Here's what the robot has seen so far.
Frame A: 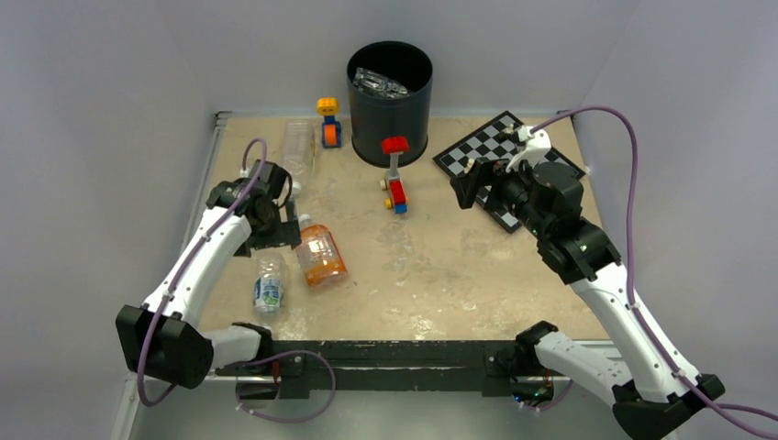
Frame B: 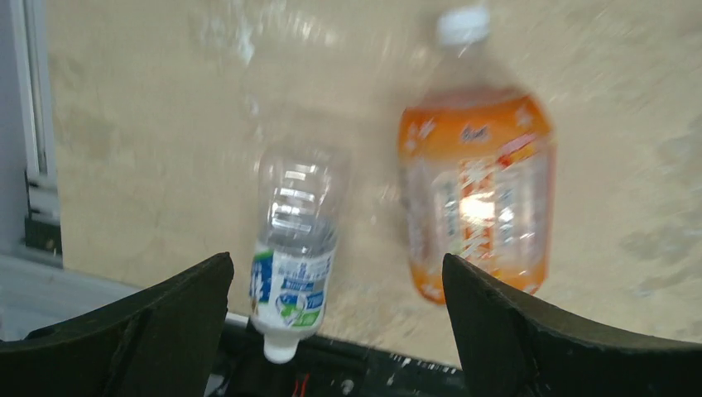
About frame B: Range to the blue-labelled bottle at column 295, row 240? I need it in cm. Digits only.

25.1

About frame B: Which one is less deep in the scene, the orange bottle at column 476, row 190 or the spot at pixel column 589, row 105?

orange bottle at column 476, row 190

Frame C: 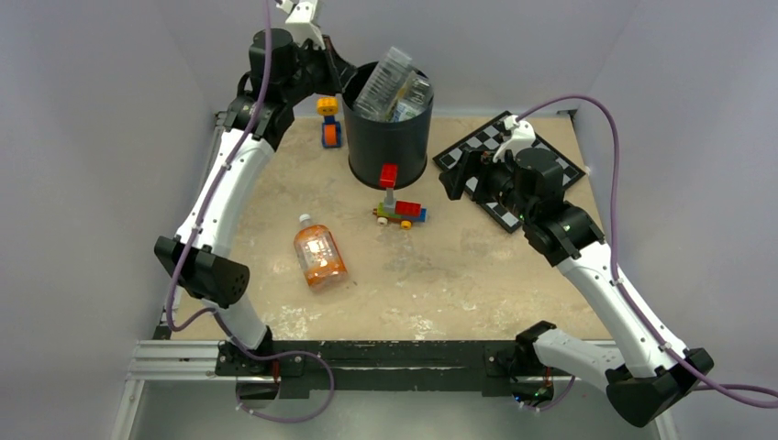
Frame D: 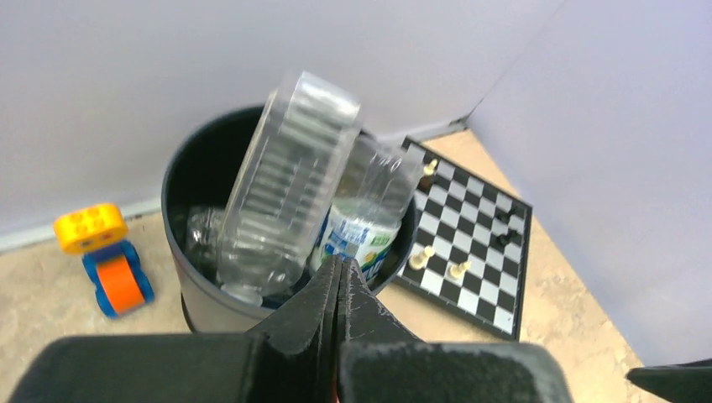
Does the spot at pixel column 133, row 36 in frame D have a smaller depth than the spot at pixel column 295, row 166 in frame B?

no

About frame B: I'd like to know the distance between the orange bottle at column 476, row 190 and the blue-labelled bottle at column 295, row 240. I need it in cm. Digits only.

12.6

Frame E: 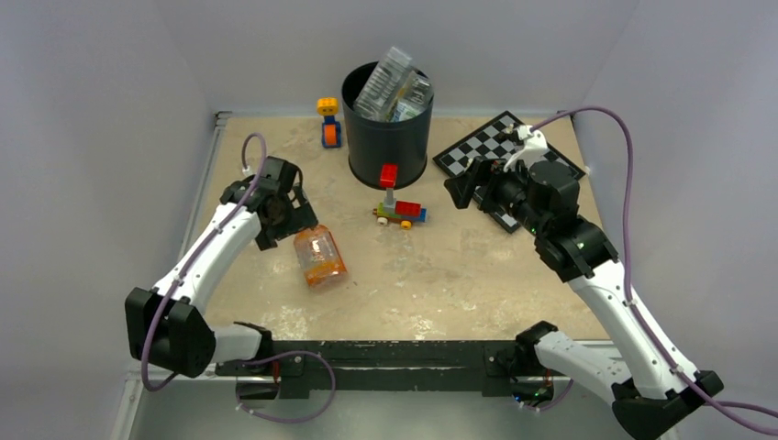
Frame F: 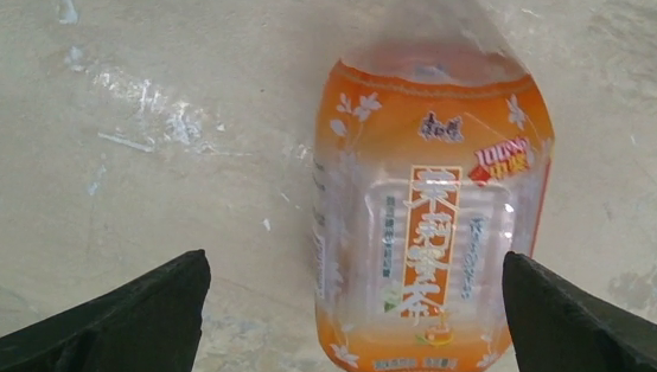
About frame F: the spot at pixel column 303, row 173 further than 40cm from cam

no

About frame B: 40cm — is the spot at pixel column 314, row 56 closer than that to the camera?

yes

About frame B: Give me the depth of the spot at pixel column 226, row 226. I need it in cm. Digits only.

32.7

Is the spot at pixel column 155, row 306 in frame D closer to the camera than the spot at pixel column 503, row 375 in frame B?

no

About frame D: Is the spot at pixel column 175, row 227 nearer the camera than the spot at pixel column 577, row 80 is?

yes

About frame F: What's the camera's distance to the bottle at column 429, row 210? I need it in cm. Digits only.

19.4

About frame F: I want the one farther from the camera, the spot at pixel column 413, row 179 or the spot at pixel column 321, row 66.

spot at pixel column 321, row 66

